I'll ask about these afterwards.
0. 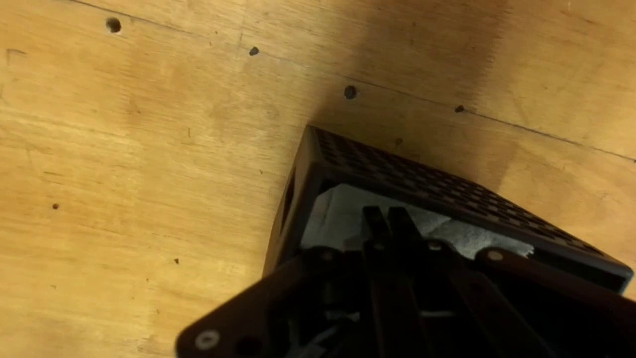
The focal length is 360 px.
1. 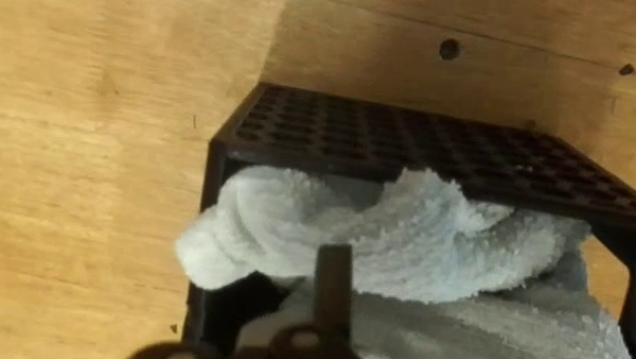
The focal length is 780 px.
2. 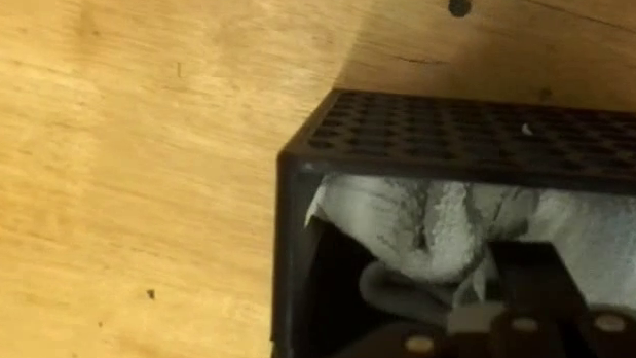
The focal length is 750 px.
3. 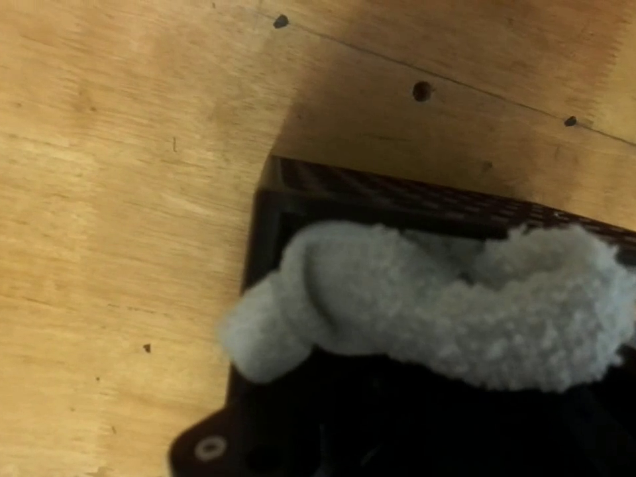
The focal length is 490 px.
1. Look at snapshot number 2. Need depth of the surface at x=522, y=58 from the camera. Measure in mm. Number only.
294
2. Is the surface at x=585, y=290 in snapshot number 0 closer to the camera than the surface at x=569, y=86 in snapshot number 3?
Yes
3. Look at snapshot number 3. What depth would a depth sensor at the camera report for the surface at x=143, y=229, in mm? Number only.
230
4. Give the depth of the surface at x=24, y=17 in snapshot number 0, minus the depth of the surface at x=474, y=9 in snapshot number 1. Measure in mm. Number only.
-97
